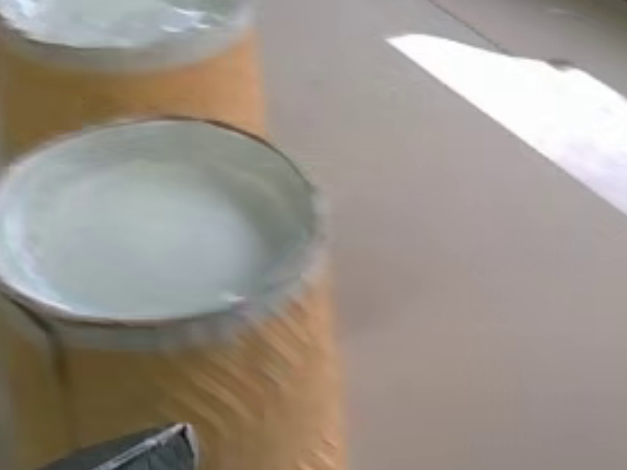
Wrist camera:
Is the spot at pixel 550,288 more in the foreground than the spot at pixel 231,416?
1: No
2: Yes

1

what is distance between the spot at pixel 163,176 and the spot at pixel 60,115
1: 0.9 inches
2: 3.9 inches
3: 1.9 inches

3

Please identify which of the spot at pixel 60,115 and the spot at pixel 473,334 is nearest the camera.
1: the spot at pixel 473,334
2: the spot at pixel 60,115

2

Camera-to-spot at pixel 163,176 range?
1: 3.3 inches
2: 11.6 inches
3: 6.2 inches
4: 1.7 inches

3

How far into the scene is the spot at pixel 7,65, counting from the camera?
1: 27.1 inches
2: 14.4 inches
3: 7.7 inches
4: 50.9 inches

3

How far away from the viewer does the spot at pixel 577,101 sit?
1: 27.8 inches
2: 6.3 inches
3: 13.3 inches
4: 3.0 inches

3

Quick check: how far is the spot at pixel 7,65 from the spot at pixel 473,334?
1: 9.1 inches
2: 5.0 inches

2

